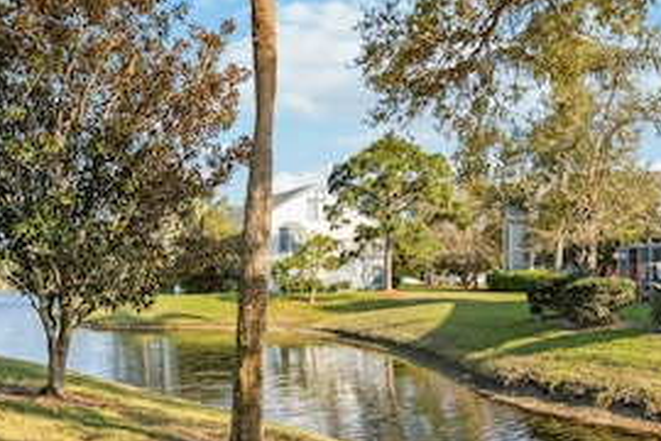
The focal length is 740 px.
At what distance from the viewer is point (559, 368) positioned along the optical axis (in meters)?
16.2

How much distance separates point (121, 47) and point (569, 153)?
17.7m

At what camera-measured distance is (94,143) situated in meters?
9.17

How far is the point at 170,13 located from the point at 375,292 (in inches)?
1217

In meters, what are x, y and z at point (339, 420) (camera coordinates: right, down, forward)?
(0.12, 3.59, 13.01)

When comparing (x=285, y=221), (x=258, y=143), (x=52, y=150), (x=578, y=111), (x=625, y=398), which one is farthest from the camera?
(x=285, y=221)

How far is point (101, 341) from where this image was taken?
2585 cm

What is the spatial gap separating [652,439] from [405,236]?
97.3ft

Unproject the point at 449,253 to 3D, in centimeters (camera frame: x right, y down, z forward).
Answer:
(650, 206, 4348)

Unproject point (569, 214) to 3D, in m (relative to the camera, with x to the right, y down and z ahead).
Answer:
(7.87, -0.06, 26.60)

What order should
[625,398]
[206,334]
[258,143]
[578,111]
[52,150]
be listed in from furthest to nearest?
[206,334] > [578,111] > [625,398] > [52,150] > [258,143]

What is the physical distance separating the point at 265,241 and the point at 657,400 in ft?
30.8

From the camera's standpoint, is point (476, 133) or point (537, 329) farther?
point (537, 329)

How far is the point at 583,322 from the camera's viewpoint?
19960 millimetres

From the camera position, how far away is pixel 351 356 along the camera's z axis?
23080 millimetres

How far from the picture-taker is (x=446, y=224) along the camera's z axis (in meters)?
43.7

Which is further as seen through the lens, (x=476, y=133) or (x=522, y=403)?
(x=522, y=403)

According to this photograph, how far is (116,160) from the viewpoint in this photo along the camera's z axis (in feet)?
30.4

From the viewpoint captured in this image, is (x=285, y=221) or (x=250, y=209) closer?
(x=250, y=209)

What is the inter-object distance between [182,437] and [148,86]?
14.5ft

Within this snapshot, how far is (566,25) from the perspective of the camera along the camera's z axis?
30.6 ft

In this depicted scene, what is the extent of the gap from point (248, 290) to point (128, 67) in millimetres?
3800

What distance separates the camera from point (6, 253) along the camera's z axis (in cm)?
911
